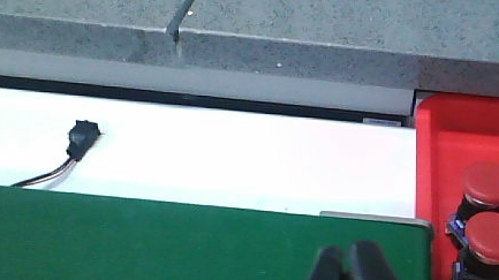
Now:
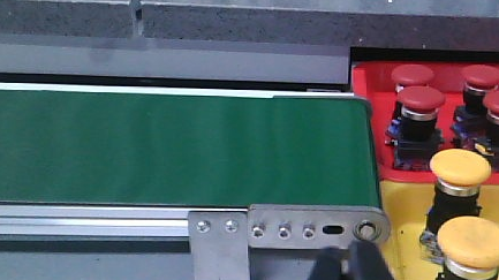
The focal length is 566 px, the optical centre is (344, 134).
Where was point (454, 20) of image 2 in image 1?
out of view
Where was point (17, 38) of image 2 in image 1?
[47, 53]
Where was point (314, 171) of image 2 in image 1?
out of view
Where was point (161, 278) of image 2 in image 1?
out of view
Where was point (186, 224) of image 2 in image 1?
out of view
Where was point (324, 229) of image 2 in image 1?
out of view
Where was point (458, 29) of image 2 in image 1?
out of view
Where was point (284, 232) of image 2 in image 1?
out of view
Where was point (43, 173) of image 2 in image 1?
out of view
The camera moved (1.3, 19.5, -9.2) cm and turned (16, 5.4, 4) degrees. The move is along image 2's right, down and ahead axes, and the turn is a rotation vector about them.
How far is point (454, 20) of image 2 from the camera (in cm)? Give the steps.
Match in image 1: out of view, so can't triangulate
Depth by eye ≈ 59.5 cm
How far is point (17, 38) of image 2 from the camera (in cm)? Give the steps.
Match in image 1: (47, 53)
Lens distortion: small
Without the rotation = (47, 53) rotated by (-16, -5.4, -4) degrees = (-26, 236)
Shift in y = 236 − 38 = 198 px
Pixels from centre = 236 − 134 = 102 px
Depth = (focal length × move down − pixels from centre × move ahead) / shift = (566 × 19.5 − 102 × (-9.2)) / 198 = (11037 − (-938.4)) / 198 = 11975.4 / 198 = 60.5 cm
